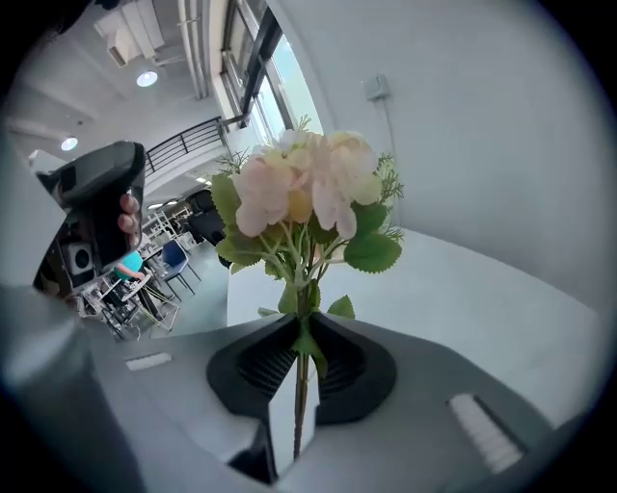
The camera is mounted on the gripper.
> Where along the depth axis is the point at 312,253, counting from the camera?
approx. 10.8 centimeters
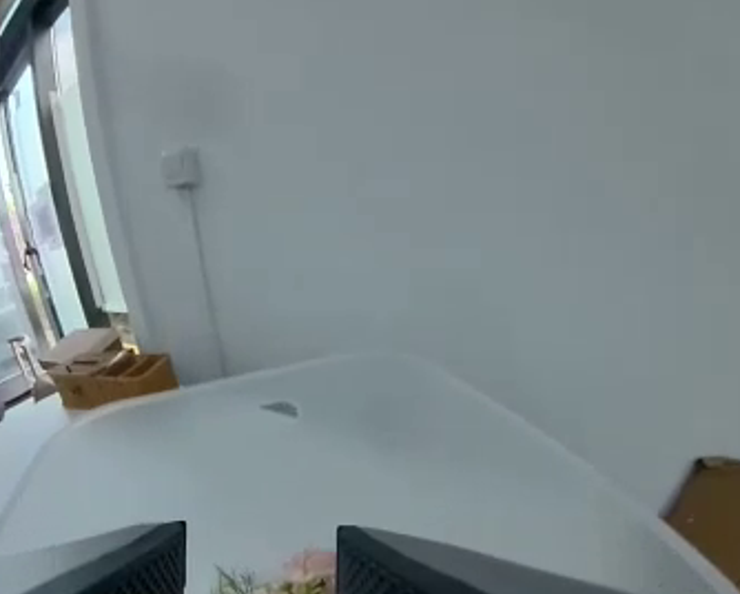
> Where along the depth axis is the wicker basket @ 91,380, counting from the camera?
approx. 52.5 centimeters
